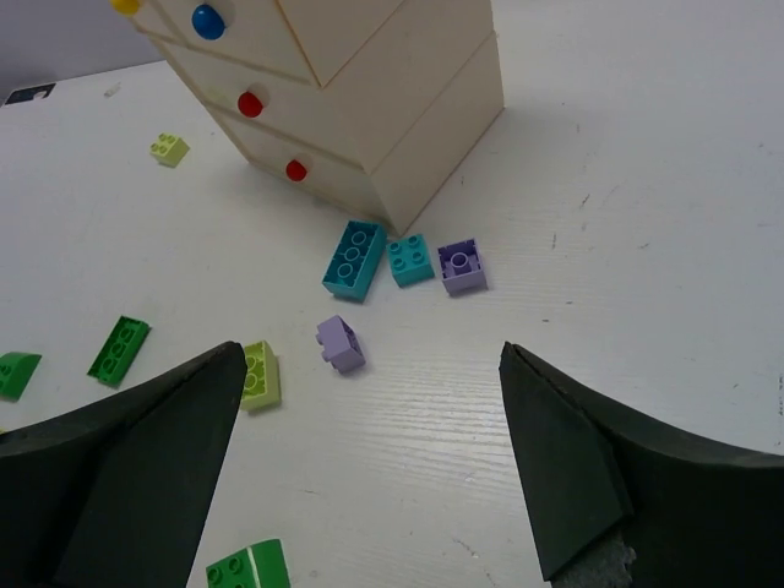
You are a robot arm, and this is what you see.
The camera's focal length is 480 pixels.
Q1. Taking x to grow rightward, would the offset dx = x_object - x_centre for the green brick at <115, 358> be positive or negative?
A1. negative

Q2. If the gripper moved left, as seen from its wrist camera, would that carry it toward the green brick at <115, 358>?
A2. yes

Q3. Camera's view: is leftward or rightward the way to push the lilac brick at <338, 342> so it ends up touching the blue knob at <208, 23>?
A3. leftward

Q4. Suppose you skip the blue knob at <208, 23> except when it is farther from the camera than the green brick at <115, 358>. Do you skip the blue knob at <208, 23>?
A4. yes

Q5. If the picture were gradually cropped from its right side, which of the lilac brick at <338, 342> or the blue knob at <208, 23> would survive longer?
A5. the blue knob

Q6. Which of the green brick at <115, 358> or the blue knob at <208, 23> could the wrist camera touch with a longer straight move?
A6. the green brick

